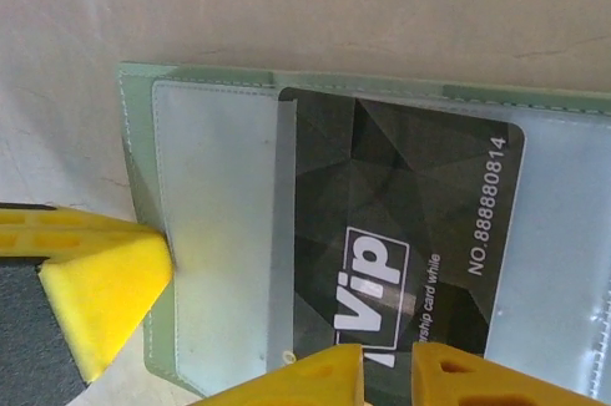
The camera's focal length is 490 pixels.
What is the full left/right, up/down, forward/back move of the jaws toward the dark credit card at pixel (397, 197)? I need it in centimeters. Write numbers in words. right by zero centimetres, up by three centimetres, forward by two centimetres
